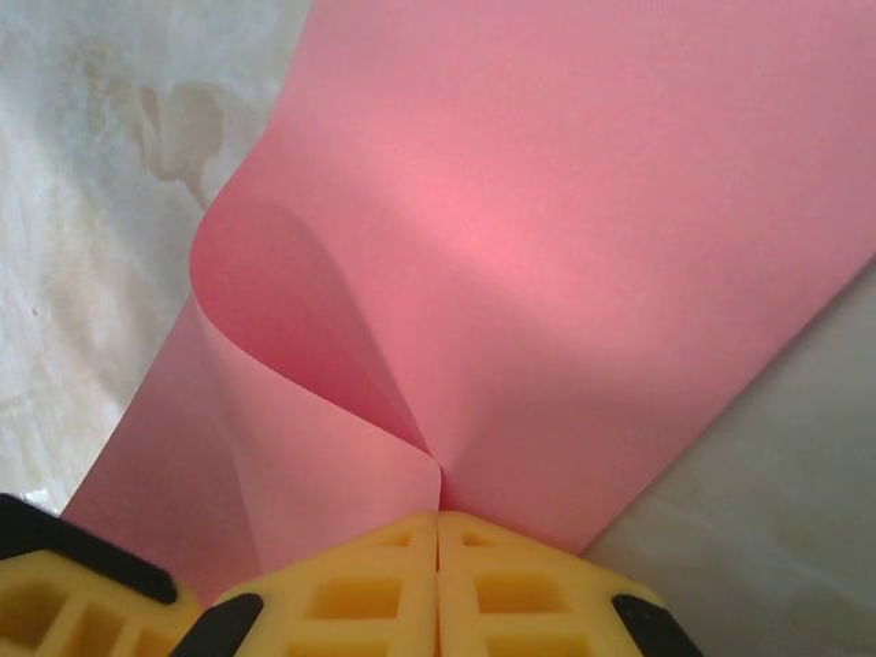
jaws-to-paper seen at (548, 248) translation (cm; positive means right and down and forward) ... (+1.4, -5.1, +0.3)
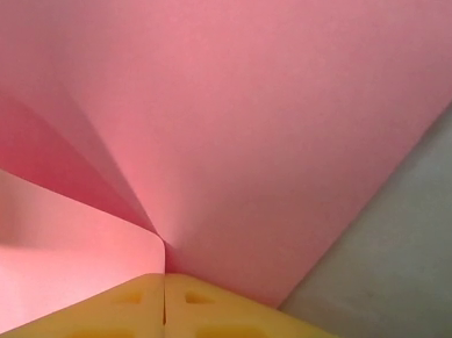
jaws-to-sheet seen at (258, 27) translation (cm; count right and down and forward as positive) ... (+1.4, -5.5, +0.4)
